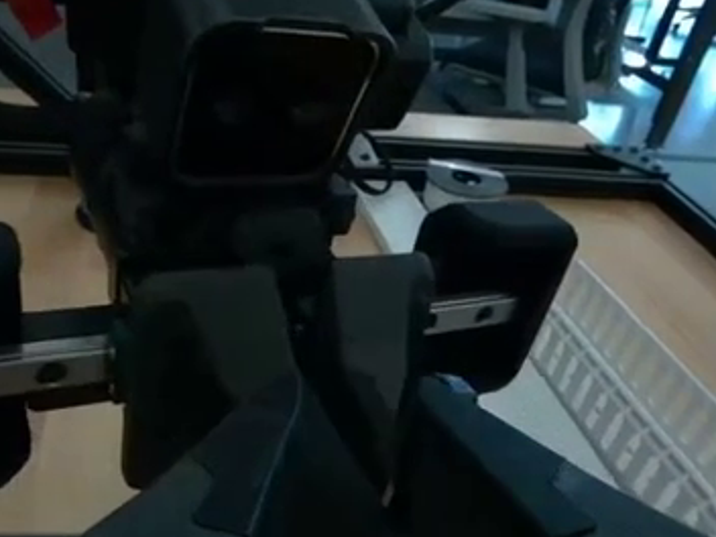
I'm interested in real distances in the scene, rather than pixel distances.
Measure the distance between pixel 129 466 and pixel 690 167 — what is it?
3348 mm

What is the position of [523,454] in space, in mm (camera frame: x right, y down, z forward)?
(19, 22, 78)

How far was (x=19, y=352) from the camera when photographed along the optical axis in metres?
0.136

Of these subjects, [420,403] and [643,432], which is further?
[643,432]

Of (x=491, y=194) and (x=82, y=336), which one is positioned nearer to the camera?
(x=82, y=336)

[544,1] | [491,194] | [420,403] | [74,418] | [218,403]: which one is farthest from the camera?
[544,1]

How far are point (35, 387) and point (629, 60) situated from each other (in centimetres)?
338.9

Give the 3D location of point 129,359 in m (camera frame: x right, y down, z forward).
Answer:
(-0.050, 0.020, 0.140)

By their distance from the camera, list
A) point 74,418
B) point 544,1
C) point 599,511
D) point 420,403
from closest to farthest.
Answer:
point 599,511 < point 420,403 < point 74,418 < point 544,1

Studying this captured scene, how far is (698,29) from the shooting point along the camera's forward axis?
2.587 m

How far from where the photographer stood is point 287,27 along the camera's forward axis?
0.467 feet

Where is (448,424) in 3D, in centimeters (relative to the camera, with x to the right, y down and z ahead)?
(1.1, 2.0, 8.7)

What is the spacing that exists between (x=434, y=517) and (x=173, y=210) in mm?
100

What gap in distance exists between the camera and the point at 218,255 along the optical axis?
6.41 inches

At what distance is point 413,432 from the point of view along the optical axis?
0.100 meters

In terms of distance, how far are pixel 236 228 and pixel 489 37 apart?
2.255 m

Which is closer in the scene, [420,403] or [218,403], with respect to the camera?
[420,403]

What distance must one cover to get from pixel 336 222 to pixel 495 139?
0.538 metres

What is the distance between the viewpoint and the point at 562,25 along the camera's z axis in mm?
2049

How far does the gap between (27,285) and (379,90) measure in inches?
12.52

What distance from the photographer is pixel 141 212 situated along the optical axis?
15.6cm

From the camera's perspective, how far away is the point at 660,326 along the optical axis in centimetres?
48.6

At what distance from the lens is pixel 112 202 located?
16.8 centimetres
